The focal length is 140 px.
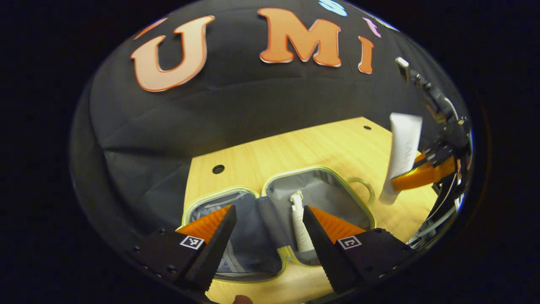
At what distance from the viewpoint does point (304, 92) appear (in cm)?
51.1

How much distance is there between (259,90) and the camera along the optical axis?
1.510 feet

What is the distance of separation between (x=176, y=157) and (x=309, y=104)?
27.49 inches

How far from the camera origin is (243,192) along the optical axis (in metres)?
0.377

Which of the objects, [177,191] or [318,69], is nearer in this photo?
[318,69]

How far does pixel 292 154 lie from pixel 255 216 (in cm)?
33.3

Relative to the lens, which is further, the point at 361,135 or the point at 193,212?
the point at 361,135

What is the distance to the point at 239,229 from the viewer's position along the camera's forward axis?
317mm

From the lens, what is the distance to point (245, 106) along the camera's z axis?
49.3 centimetres

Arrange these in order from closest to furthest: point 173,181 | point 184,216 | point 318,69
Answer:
point 184,216
point 318,69
point 173,181

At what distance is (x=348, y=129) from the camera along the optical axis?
0.637m

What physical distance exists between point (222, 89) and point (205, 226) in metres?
0.485

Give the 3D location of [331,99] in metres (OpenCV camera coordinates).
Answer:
(0.309, -0.311, 0.572)

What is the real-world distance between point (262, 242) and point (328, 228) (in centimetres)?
27.0

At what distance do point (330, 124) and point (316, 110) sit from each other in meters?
0.160

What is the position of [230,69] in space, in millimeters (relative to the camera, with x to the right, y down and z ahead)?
(-137, -335, 368)

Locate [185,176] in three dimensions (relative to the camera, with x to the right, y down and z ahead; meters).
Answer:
(-0.458, 0.133, 0.631)

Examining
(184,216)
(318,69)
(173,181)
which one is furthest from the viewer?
(173,181)

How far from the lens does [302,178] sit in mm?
395

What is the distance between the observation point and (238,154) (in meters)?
0.620

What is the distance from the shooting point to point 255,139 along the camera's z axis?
630 mm

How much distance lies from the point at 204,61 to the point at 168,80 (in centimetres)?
15.3
